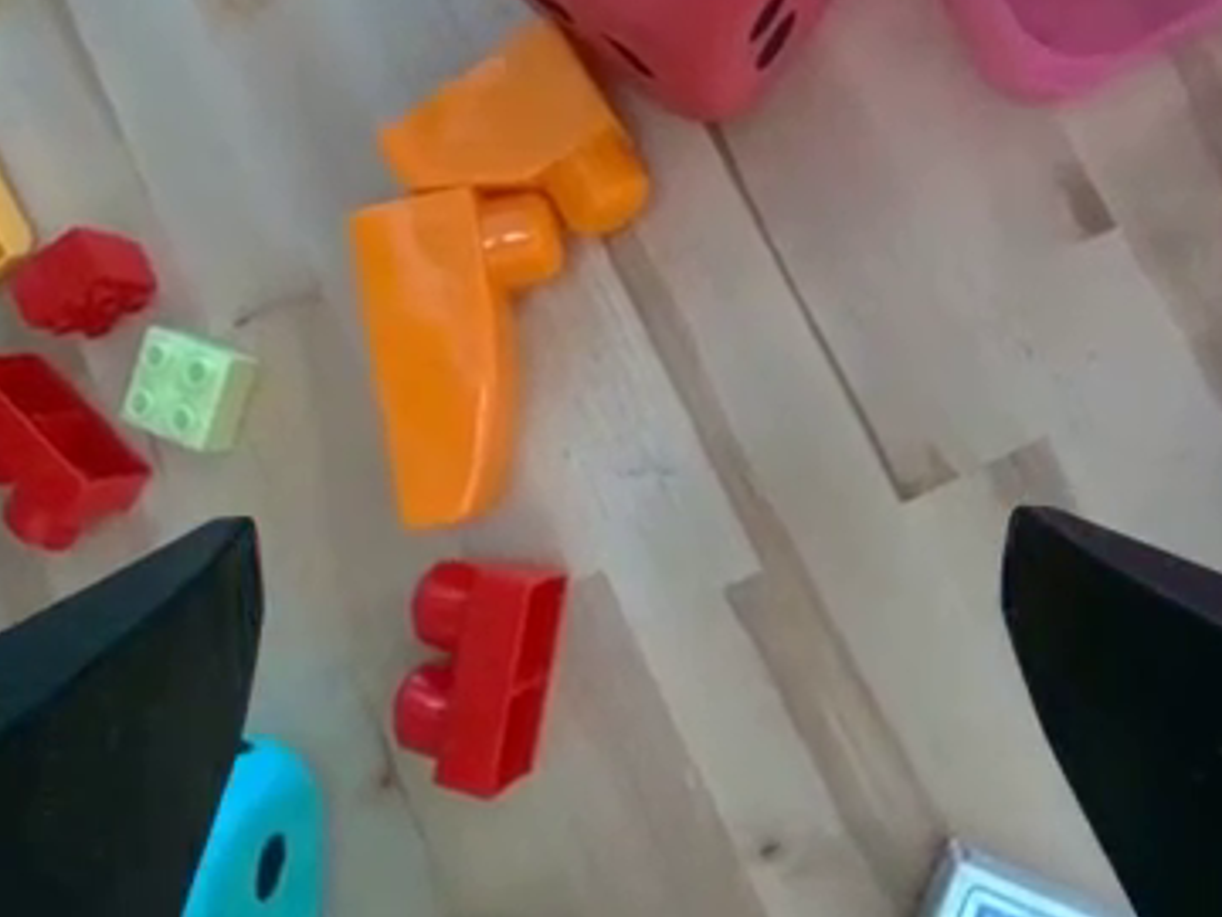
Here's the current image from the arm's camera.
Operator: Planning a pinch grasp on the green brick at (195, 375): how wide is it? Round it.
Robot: 4 cm
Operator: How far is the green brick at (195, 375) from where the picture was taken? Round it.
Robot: 35 cm
